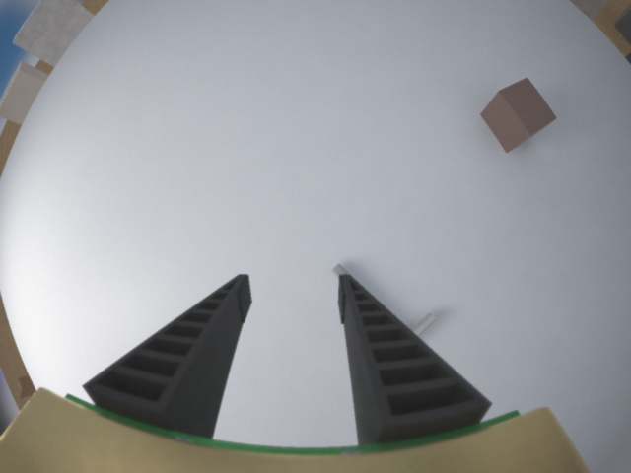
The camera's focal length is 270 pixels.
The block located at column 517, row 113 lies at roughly fourteen centimetres from the camera.
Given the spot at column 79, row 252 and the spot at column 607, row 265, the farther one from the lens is the spot at column 79, row 252.
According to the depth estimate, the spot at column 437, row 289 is eighteen centimetres from the camera.
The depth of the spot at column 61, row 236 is twenty-six centimetres.
